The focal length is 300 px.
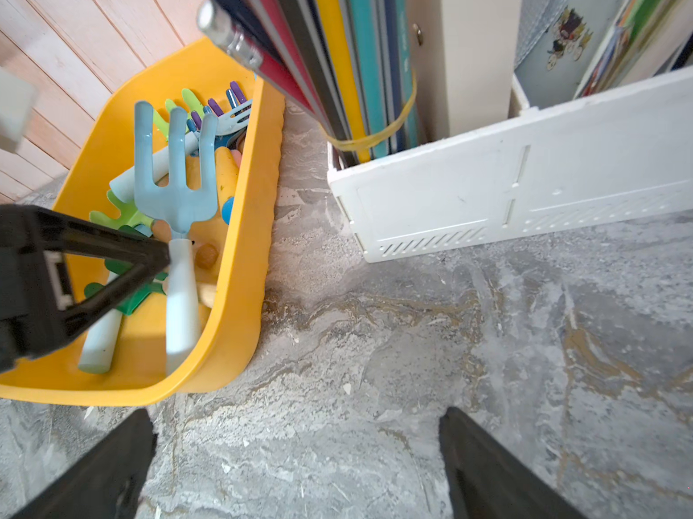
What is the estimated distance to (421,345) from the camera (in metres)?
0.192

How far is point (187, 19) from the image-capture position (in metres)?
0.352

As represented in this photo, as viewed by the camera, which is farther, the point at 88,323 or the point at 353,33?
the point at 88,323

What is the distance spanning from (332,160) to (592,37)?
13.6cm

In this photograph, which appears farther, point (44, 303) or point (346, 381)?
point (346, 381)

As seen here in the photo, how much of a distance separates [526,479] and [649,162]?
14.8cm

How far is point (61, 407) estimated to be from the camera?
251mm

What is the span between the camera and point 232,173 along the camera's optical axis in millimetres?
263

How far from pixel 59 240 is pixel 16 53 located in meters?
0.446

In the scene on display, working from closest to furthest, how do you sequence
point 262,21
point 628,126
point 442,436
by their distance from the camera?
point 262,21, point 442,436, point 628,126

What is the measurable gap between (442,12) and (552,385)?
0.165 m

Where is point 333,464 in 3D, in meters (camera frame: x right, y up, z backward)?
(-0.009, -0.112, -0.177)

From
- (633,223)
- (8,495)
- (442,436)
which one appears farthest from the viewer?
(8,495)

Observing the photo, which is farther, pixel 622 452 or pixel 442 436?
pixel 622 452

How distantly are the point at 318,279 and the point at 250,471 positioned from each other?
0.420 ft

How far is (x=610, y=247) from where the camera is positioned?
18.9cm

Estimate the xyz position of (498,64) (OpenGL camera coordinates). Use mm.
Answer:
(52, 64, -114)

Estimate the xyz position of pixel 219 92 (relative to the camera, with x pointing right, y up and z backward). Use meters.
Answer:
(-0.153, 0.187, -0.336)

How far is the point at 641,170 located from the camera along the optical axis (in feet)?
0.517

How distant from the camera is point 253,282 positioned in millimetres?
206

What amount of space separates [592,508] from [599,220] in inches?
5.17

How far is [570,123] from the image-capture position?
0.131 meters

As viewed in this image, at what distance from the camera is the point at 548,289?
0.188 meters
